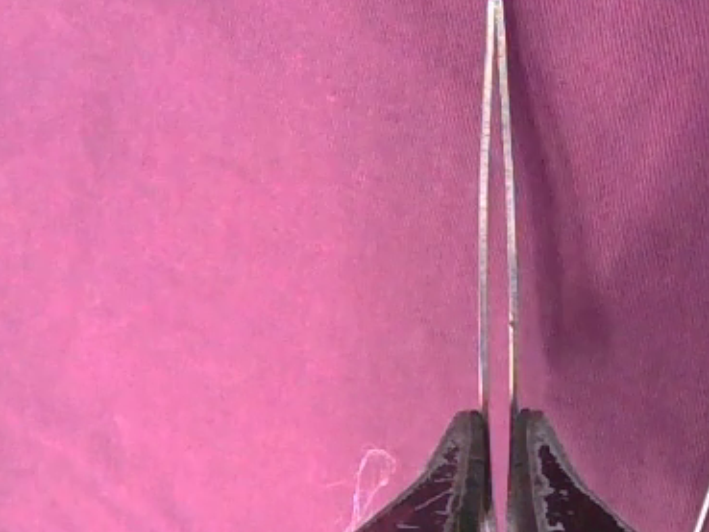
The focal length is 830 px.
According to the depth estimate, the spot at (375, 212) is 6 in from the camera.
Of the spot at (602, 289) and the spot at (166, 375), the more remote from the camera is the spot at (166, 375).
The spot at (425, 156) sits 6 in from the camera.
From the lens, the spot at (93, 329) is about 8 in away.
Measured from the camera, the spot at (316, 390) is 7 in away.
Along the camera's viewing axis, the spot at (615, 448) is 6 in out.
